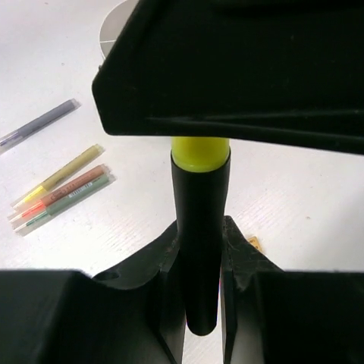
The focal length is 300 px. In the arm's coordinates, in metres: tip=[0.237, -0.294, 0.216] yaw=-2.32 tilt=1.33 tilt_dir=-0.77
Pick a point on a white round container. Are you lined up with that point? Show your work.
White round container: pixel (111, 26)
Going straight down, the gripper lands at: (204, 220)
Offset right in the image: about -0.107 m
Offset up in the image: about 0.262 m
Image right, in the arm's axes = (cos(yaw), sin(yaw)) = (cos(-2.32), sin(-2.32)) = (-0.681, -0.732)
Image up, in the arm's axes = (-sin(yaw), cos(yaw)) = (0.732, -0.681)
Move = offset right * image right + offset up * image up = -0.107 * (-0.681, -0.732) + 0.262 * (0.732, -0.681) = (0.265, -0.100) m
Goal = tip + move = (0.237, -0.294) + (0.265, -0.100) = (0.502, -0.394) m
Length of the move = sqrt(0.265^2 + (-0.100)^2) = 0.283 m
Lined up (within 0.02 m)? 0.283 >= 0.02, so no
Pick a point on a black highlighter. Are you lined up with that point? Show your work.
Black highlighter: pixel (200, 199)
Going straight down, the gripper lands at: (204, 220)
Offset right in the image: about -0.005 m
Offset up in the image: about -0.015 m, ignoring height (the point only appears above the landing spot because of the viewpoint)
Image right, in the arm's axes = (cos(yaw), sin(yaw)) = (cos(-2.32), sin(-2.32)) = (-0.681, -0.732)
Image up, in the arm's axes = (-sin(yaw), cos(yaw)) = (0.732, -0.681)
Move = offset right * image right + offset up * image up = -0.005 * (-0.681, -0.732) + (-0.015) * (0.732, -0.681) = (-0.008, 0.014) m
Goal = tip + move = (0.237, -0.294) + (-0.008, 0.014) = (0.229, -0.280) m
Length of the move = sqrt((-0.008)^2 + 0.014^2) = 0.016 m
Lined up (within 0.02 m)? 0.016 < 0.02, so yes
